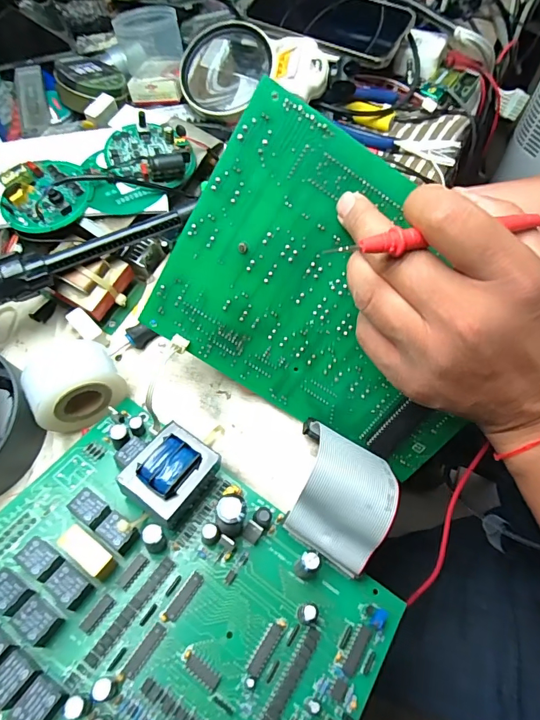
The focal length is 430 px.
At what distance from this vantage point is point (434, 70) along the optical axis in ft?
1.48

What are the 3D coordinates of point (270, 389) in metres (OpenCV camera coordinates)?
(0.000, 0.020, 0.291)

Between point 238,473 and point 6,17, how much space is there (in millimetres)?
522

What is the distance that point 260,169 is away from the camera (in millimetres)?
233

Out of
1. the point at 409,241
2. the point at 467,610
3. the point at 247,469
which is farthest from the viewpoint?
the point at 467,610

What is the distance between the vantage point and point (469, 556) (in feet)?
1.26

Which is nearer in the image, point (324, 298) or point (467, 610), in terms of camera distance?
point (324, 298)

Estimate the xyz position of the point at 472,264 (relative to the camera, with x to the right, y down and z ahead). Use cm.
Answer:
(8.2, -3.9, 17.1)

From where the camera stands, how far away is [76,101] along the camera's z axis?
421mm

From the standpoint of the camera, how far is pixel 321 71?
39.4 cm

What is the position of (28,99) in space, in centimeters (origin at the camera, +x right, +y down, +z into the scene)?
(-24.3, -26.3, 43.1)

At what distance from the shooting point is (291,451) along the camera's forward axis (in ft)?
0.96

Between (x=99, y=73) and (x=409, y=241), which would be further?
(x=99, y=73)

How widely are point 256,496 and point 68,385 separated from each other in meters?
0.14

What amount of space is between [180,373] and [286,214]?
0.14 metres

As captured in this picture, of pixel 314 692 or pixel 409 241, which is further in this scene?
pixel 314 692

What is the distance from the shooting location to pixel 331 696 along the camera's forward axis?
22.7cm

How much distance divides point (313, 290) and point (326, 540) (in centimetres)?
14.8

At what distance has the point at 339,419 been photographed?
0.29m

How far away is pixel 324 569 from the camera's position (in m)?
0.26

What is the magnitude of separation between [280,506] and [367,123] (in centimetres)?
38.4

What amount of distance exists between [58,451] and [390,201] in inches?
10.55

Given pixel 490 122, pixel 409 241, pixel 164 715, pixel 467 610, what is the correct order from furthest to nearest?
pixel 490 122, pixel 467 610, pixel 164 715, pixel 409 241
